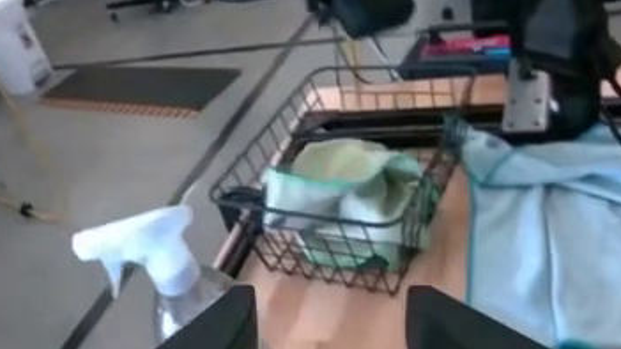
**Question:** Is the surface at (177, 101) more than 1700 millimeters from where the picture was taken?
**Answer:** yes

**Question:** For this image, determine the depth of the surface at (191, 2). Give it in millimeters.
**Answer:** ~4459 millimeters

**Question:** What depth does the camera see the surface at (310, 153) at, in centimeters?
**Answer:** ~73.5 centimeters

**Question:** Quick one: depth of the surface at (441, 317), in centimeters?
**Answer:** ~9.0 centimeters

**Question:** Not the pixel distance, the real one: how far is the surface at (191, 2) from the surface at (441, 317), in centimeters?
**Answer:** ~466.7 centimeters

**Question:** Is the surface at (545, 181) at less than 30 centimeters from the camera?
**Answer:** no

